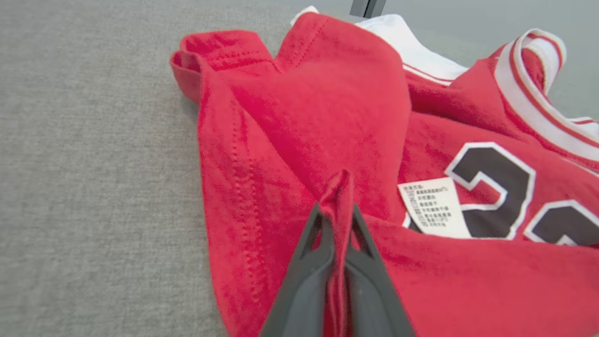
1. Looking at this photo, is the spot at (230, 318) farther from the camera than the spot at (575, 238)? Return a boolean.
false
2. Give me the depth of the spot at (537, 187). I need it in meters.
approx. 0.13 meters
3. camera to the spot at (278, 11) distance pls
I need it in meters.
approx. 0.28 meters
